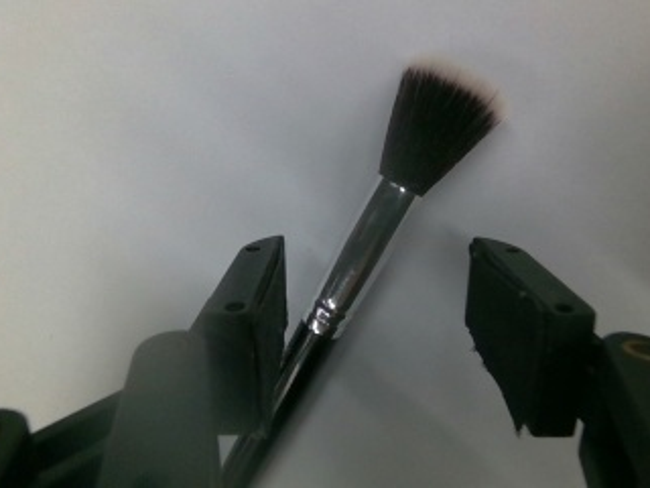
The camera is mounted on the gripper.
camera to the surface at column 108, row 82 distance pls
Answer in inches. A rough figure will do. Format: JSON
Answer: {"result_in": 5}
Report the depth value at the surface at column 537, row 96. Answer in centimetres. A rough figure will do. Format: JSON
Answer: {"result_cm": 11}
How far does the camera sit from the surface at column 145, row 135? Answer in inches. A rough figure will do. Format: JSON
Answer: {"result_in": 5}
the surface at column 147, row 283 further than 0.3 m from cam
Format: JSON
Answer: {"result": false}
